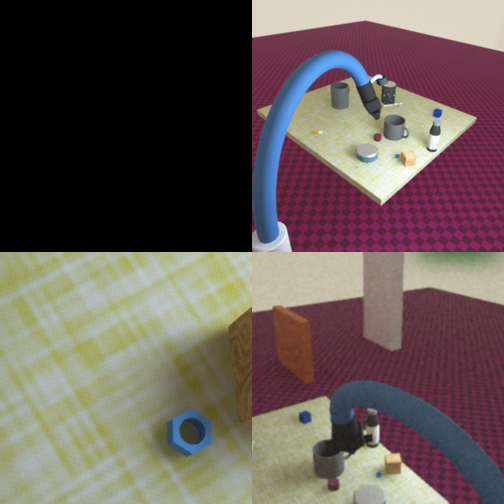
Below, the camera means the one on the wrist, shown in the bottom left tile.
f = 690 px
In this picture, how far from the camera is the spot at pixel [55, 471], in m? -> approx. 0.271 metres
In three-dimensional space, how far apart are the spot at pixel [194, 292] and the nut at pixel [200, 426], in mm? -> approx. 61 millimetres
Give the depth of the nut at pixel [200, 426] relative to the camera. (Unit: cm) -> approx. 28.5 centimetres
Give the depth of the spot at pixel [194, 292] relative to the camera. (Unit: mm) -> approx. 304 millimetres
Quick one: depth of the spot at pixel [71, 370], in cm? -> approx. 28.3 centimetres
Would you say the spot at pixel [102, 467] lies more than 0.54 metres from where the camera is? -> no
